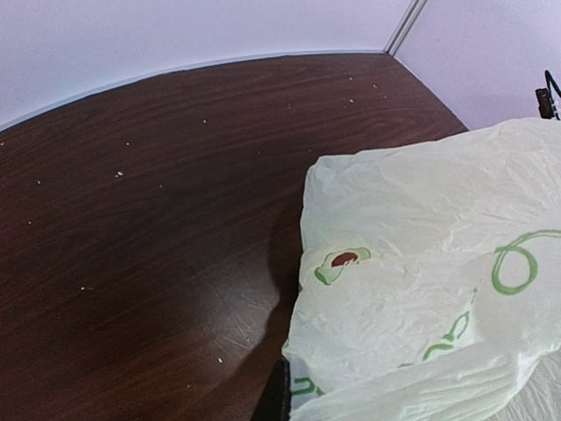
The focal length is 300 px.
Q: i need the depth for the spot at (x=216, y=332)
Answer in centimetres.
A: 26.0 cm
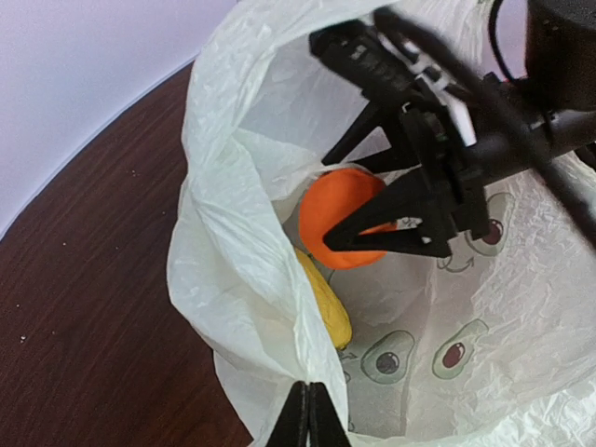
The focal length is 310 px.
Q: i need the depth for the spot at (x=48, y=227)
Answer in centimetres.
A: 34.8 cm
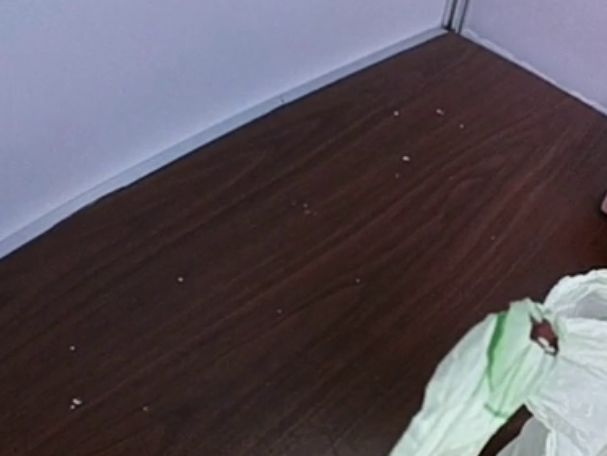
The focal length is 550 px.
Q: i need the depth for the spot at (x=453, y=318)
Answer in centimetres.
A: 45.0 cm
